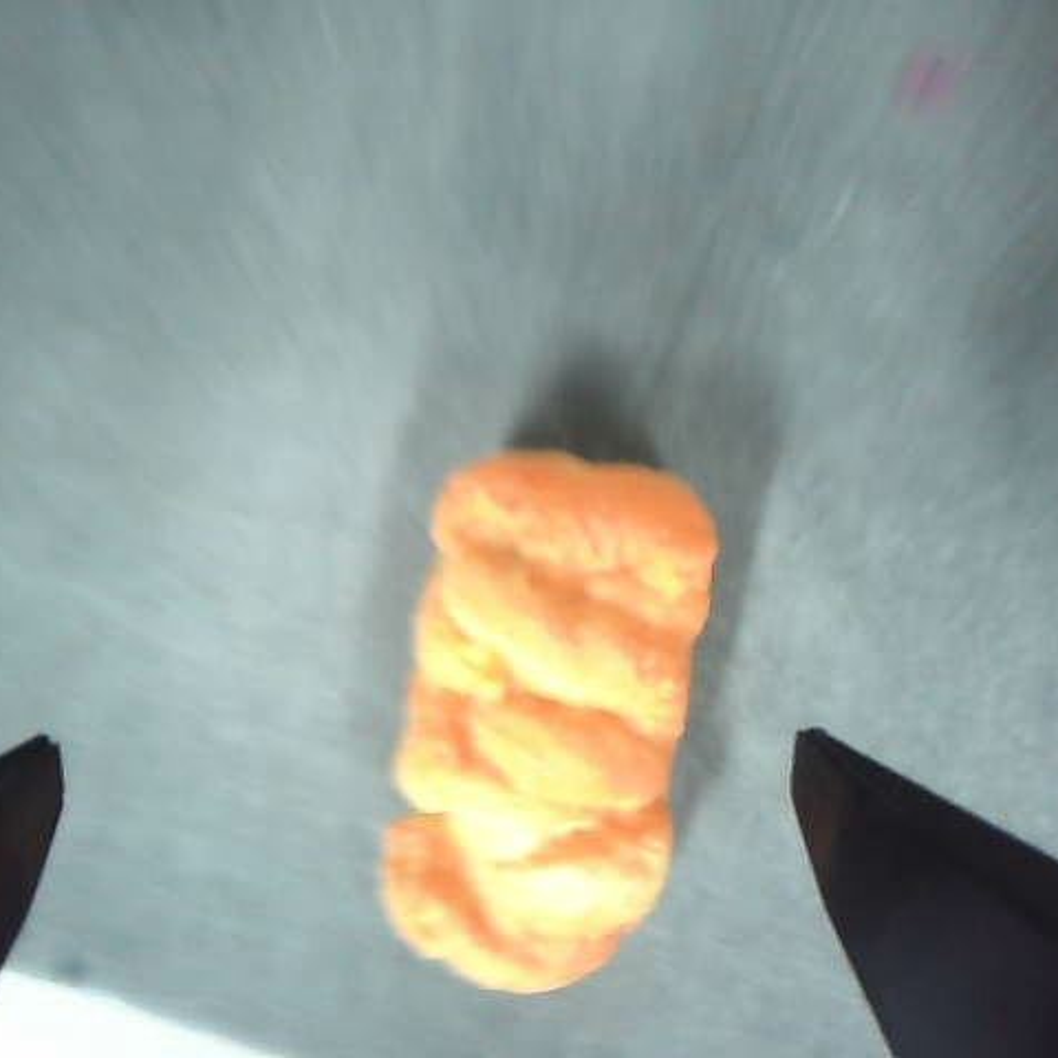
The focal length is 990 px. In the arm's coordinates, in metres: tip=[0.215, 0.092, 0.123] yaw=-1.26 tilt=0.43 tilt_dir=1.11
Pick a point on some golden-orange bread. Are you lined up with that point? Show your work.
Golden-orange bread: at (552, 719)
Spot straight below the gripper: (534, 661)
Gap right in the image ~ 0.003 m
Gap up in the image ~ -0.010 m
Image right, in the arm's axes = (cos(yaw), sin(yaw)) = (cos(-1.26), sin(-1.26)) = (0.306, -0.952)
Image up, in the arm's axes = (-sin(yaw), cos(yaw)) = (0.952, 0.306)
Move = gap right * image right + gap up * image up = 0.003 * (0.306, -0.952) + (-0.010) * (0.952, 0.306) = (-0.009, -0.006) m
New position = tip + move = (0.215, 0.092) + (-0.009, -0.006) = (0.206, 0.086) m
Distance to move = sqrt((-0.009)**2 + (-0.006)**2) = 0.011 m
Lined up (within 0.02 m)? 0.011 < 0.02, so yes
